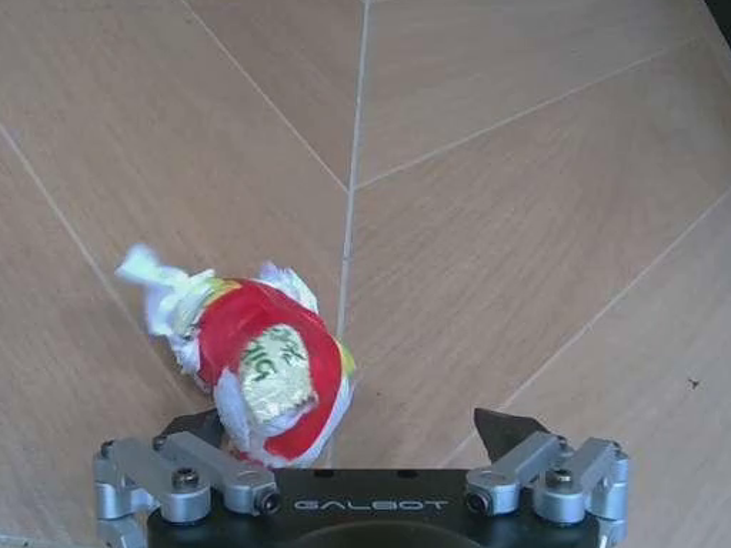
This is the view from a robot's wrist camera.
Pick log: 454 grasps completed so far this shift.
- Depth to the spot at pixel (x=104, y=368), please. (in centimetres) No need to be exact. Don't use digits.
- twenty-two centimetres
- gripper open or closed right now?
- Open
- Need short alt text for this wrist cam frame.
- Crumpled red and white bundle near a robot gripper
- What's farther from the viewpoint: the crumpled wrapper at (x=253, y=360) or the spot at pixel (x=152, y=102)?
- the spot at pixel (x=152, y=102)
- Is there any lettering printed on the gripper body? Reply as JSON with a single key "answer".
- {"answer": "yes"}
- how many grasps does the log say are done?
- The log says 454 grasps are done.
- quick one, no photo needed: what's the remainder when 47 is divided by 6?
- 5
